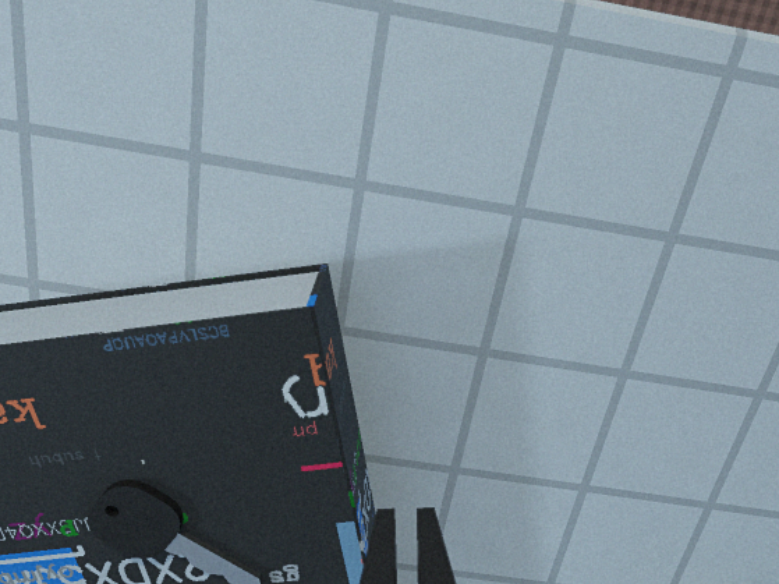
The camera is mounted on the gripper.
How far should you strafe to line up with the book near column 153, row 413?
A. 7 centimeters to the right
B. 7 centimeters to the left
B. 7 centimeters to the left

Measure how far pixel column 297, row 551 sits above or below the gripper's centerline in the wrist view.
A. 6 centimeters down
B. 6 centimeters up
A. 6 centimeters down

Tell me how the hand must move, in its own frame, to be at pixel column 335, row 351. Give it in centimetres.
2 centimeters to the left; 0 centimeters up; 7 centimeters forward

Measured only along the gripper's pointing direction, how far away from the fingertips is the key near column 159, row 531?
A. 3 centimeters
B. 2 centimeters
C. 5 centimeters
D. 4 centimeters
C. 5 centimeters

